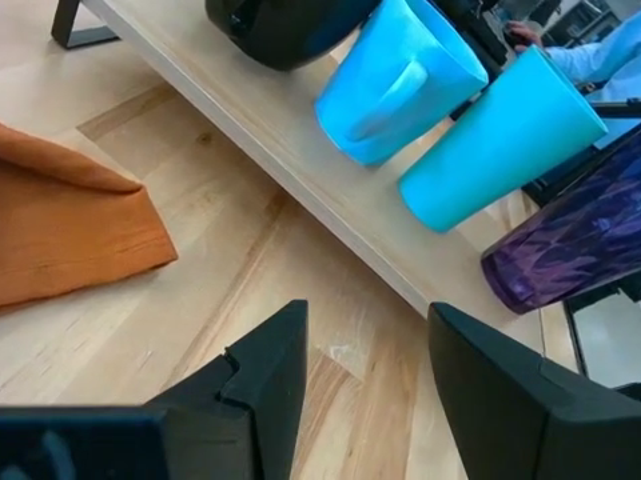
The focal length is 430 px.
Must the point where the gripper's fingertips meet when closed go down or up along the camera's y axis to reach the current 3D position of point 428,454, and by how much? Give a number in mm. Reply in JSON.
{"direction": "down", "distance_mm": 104}

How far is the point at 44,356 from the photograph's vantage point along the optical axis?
16.5cm

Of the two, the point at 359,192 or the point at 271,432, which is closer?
the point at 271,432

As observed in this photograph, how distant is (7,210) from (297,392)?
157mm

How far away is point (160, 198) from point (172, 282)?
0.173ft

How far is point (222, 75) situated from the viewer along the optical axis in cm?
28.5

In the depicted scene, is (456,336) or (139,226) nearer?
(456,336)

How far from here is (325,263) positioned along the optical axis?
0.28 metres

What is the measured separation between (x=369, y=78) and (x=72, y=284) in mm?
212

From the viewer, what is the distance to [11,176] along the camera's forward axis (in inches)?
7.26

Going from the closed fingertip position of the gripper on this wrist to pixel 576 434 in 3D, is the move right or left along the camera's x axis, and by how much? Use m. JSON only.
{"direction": "right", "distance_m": 0.018}

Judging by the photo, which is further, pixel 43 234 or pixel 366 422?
pixel 366 422

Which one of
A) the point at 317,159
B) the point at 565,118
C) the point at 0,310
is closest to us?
the point at 0,310

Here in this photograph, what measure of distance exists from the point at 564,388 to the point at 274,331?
0.166 feet

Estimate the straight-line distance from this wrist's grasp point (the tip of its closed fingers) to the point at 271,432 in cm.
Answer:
4.7

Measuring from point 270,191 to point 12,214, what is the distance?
145 millimetres

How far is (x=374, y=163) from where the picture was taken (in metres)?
0.34

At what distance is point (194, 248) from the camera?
22.7cm

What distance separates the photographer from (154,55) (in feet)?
0.85

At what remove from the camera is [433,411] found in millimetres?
267

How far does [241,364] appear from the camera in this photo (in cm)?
7.1

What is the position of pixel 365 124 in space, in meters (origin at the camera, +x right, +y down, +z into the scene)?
(0.030, -0.078, 0.294)

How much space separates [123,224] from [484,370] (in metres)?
0.18

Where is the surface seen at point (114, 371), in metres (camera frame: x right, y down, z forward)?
(-0.084, 0.054, 0.176)

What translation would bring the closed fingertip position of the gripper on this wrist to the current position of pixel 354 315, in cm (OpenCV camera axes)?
(0.8, 2.7, 15.9)

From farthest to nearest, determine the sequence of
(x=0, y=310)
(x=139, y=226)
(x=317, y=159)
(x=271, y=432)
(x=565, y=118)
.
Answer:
(x=317, y=159) > (x=565, y=118) > (x=139, y=226) > (x=0, y=310) > (x=271, y=432)

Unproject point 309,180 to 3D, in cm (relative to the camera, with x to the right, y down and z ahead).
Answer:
(-0.7, -3.8, 27.8)
